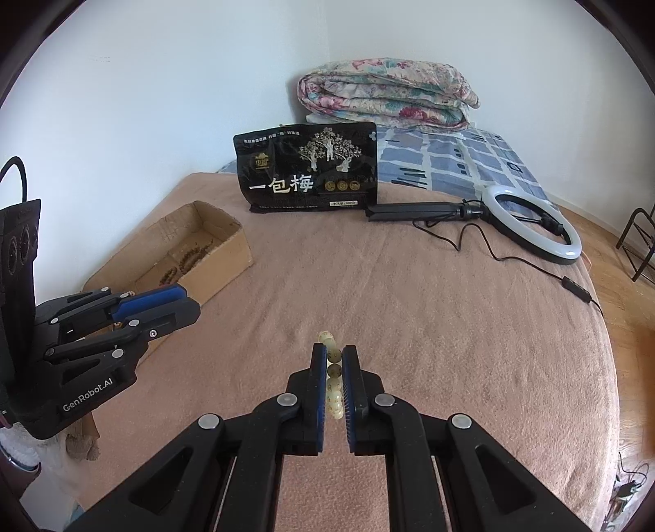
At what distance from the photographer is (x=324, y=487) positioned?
0.521 feet

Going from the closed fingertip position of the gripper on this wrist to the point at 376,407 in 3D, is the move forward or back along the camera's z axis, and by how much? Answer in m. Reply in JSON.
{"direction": "back", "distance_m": 0.058}

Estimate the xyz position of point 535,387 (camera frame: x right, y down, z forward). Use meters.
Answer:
(0.223, 0.112, 0.188)

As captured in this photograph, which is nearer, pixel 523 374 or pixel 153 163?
pixel 523 374

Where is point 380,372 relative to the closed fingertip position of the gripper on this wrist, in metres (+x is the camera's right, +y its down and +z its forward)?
(0.047, 0.049, 0.100)

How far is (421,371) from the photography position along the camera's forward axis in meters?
0.22

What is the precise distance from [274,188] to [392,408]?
400 mm

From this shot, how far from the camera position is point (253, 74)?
63.1 centimetres

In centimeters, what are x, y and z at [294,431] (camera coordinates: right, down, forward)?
(-1.0, 4.3, 6.5)

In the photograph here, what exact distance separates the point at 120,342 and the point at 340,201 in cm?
37.6

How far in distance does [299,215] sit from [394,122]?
769 mm

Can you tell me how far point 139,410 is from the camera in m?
0.20

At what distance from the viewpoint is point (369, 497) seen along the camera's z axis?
150 mm

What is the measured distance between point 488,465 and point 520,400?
0.22m

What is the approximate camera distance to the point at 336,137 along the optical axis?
336 mm

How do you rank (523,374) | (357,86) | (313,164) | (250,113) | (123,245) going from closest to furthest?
(523,374)
(313,164)
(123,245)
(250,113)
(357,86)

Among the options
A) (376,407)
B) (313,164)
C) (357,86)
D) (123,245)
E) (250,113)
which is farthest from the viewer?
(357,86)

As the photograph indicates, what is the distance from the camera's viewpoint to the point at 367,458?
0.573ft

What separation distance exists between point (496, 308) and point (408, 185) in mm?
343

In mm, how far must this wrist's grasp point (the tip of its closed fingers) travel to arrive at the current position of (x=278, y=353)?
136

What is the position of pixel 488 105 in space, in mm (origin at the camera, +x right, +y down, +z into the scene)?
(872, -983, 908)

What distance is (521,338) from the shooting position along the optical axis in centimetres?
23.2

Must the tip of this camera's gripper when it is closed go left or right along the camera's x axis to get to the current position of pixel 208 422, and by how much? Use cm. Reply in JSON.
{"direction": "left", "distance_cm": 3.7}

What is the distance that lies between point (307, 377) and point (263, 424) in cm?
3.2

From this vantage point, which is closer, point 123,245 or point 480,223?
point 480,223

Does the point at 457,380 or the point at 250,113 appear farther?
the point at 250,113

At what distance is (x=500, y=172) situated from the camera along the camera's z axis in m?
0.60
